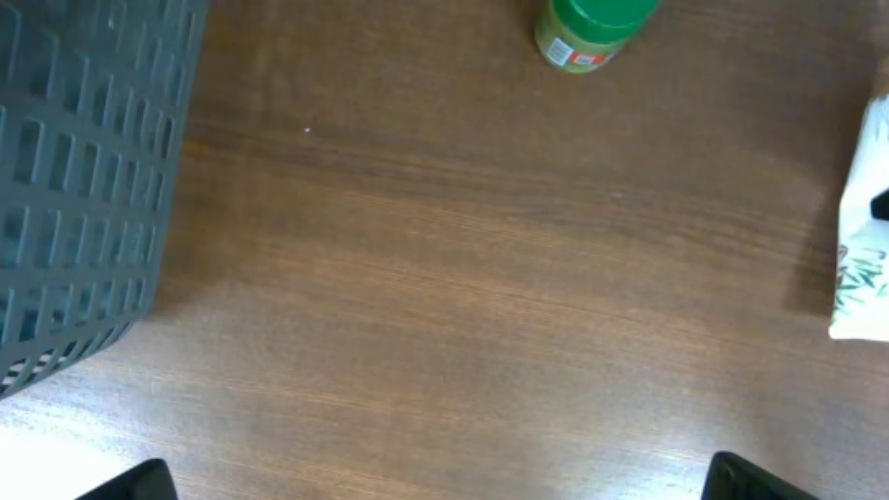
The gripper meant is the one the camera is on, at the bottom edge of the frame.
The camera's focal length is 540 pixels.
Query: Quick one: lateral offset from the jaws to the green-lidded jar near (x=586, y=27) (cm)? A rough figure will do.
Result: Right by 9 cm.
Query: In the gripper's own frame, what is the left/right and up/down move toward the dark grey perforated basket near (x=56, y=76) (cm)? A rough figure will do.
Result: Left by 17 cm, up by 6 cm.
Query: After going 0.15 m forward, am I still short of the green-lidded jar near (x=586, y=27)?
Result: Yes.
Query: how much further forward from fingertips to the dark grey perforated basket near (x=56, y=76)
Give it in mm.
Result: About 177 mm.
